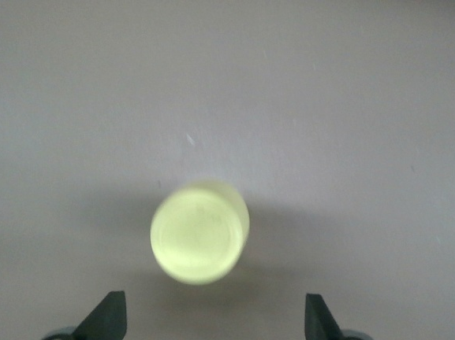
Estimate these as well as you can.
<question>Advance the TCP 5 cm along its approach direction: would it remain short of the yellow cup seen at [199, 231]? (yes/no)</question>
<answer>no</answer>
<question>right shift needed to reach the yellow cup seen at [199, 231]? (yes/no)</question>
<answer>no</answer>
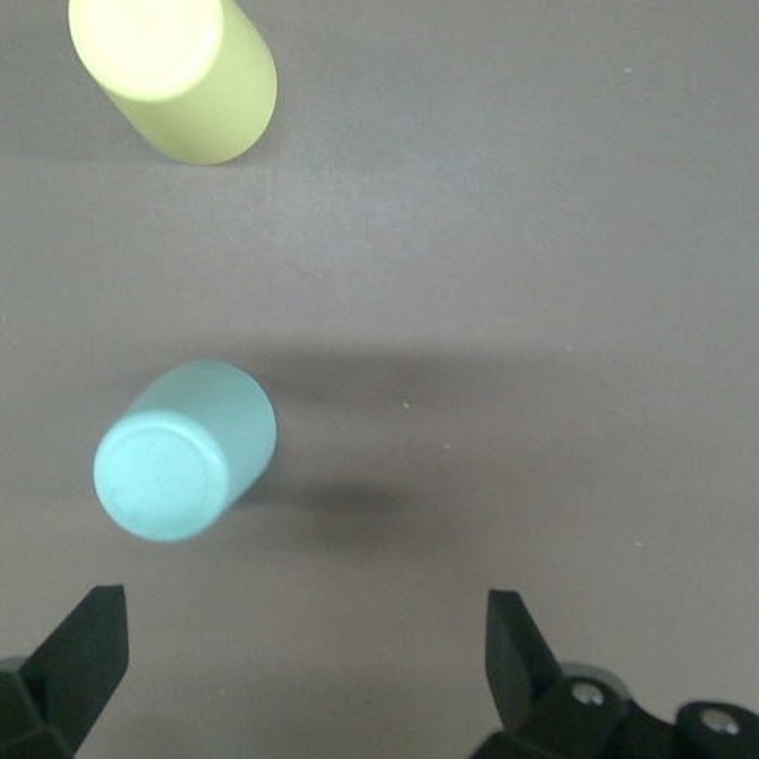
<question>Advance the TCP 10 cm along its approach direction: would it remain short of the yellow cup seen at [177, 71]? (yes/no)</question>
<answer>no</answer>
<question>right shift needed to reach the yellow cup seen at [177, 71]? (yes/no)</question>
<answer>no</answer>
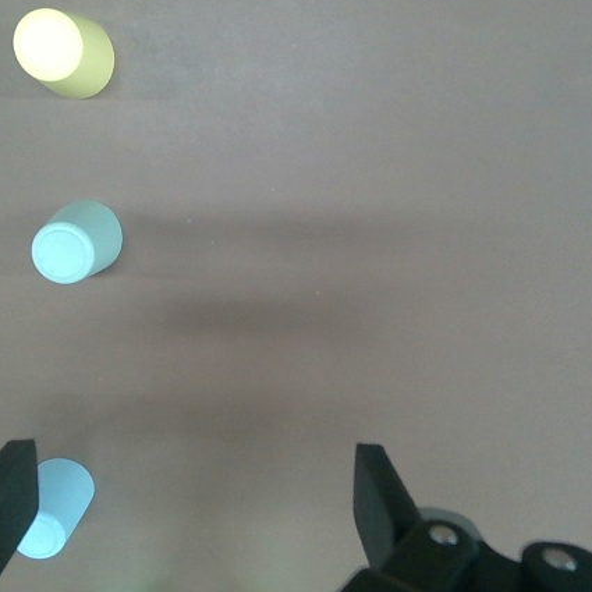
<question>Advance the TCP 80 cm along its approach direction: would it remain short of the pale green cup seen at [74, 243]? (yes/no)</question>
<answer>no</answer>
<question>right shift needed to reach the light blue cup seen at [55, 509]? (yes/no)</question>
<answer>no</answer>
